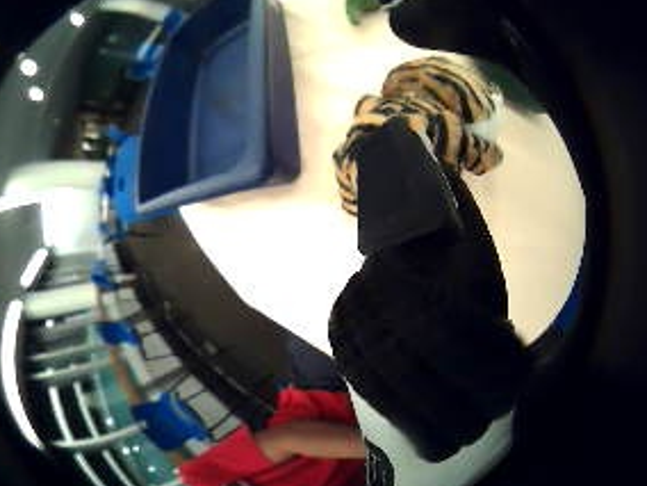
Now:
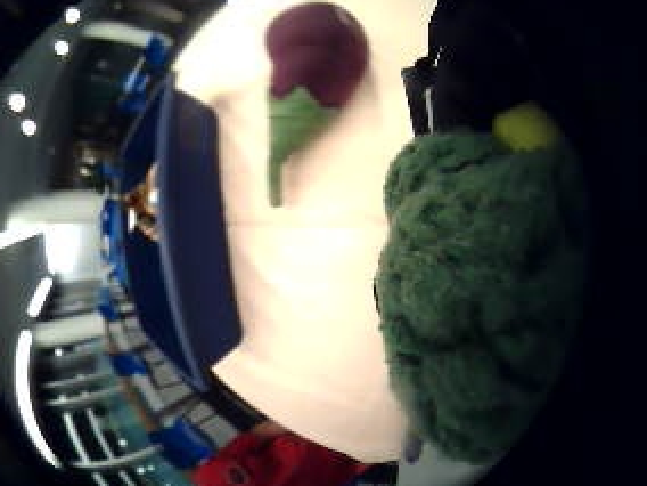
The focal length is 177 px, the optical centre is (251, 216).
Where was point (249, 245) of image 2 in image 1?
[314, 66]
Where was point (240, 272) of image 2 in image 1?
[303, 94]
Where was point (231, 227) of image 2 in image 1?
[291, 59]
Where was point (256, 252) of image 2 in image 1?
[323, 69]
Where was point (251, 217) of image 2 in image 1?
[315, 47]
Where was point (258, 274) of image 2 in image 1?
[327, 87]
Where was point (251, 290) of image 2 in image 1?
[318, 107]
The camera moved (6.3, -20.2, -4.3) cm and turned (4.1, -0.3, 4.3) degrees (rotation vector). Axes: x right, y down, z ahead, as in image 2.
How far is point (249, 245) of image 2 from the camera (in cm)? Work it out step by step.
In image 1: (314, 66)
Lens distortion: too large to triangulate
Estimated depth ≈ 21.3 cm
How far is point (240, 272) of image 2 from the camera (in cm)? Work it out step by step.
In image 1: (303, 94)
Lens distortion: too large to triangulate
Estimated depth ≈ 22.2 cm
